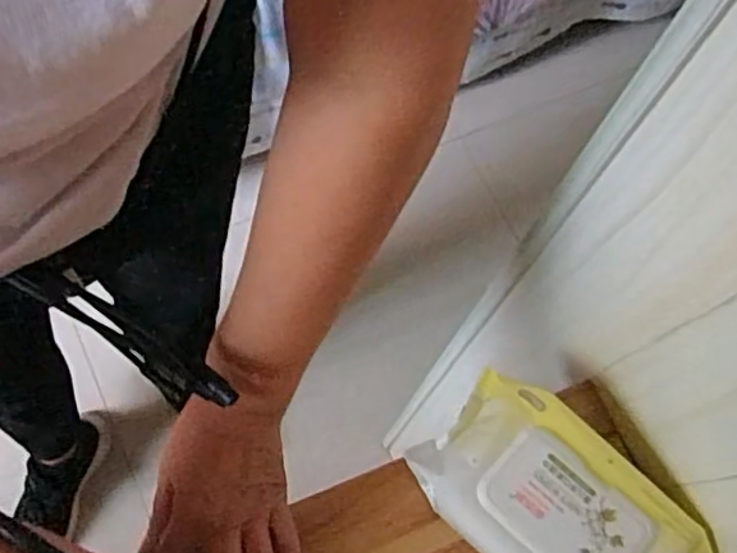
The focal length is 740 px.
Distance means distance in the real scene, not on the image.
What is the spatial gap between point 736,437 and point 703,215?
12.1 cm

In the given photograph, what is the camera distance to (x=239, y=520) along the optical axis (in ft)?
1.37

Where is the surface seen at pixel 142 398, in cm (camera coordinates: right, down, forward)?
(-40.1, 21.8, 126.3)

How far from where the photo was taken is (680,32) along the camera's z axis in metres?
0.34

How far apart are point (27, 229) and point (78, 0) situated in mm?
195

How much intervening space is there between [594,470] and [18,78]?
1.196 ft

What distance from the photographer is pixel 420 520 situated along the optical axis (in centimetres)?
45.9

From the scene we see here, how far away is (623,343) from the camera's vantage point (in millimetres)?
454

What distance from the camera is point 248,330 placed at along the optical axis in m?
0.41

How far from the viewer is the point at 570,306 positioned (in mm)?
481

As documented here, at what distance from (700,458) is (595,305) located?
10.6 centimetres

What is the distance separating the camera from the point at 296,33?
1.139 feet

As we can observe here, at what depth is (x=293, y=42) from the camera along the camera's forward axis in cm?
34.9

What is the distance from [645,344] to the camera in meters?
0.44

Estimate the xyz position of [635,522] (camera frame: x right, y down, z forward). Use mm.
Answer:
(154, 145, 427)

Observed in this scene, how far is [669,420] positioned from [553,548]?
0.10 metres

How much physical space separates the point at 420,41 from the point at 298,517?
0.28m

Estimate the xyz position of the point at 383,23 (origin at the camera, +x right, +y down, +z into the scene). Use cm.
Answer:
(0.5, -10.0, 31.7)
